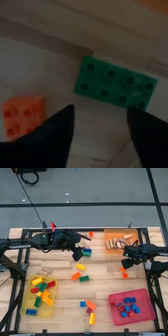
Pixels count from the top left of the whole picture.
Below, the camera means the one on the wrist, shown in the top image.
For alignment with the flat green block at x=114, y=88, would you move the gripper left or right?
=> right
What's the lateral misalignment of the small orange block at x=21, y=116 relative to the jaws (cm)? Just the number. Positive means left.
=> 7
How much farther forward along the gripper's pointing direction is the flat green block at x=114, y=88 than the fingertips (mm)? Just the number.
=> 19
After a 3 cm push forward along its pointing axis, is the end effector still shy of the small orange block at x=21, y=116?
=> No.
